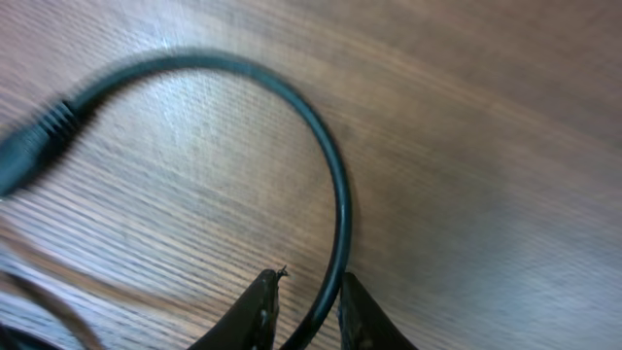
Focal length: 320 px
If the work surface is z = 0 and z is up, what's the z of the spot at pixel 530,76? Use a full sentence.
The spot at pixel 530,76 is 0.000 m above the work surface.
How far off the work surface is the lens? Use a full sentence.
The lens's height over the work surface is 0.119 m.
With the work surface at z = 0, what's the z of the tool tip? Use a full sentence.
To bring its tips level with the work surface, the hand must descend 0.027 m.
